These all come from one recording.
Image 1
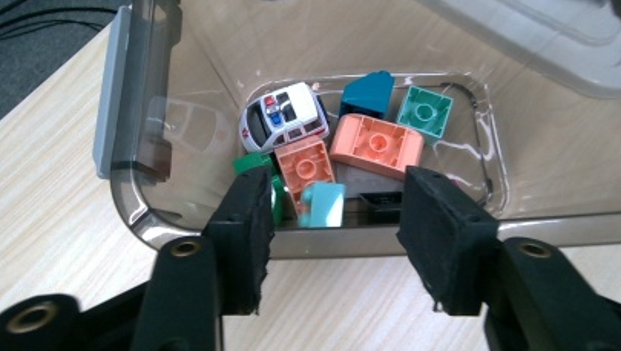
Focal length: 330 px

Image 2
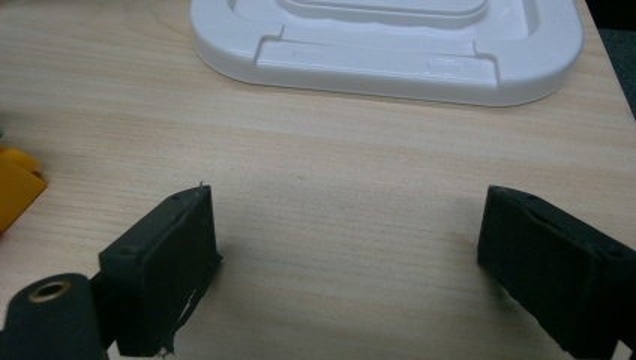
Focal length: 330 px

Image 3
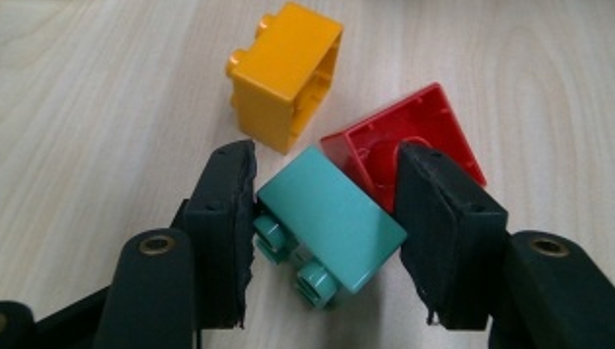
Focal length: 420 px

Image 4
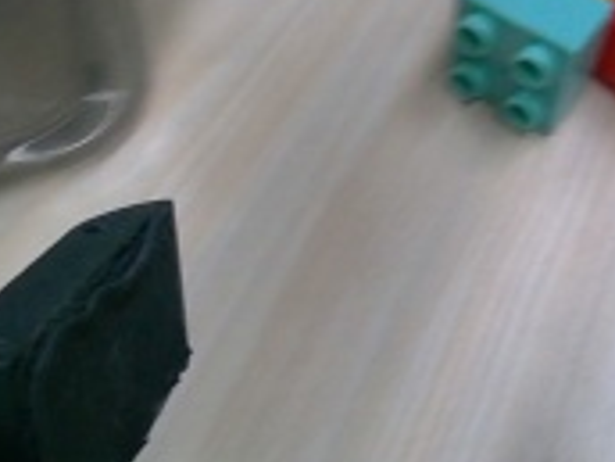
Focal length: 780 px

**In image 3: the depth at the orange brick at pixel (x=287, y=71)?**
Close to 11.5 centimetres.

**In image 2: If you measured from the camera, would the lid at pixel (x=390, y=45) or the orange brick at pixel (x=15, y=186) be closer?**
Pretty sure it's the orange brick.

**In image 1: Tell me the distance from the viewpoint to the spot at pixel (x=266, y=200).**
Roughly 9.3 centimetres.

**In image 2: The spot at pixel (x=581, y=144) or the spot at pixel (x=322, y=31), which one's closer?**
The spot at pixel (x=581, y=144), by the look of it.

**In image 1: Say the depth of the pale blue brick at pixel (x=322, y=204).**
The pale blue brick at pixel (x=322, y=204) sits about 20.9 centimetres away.

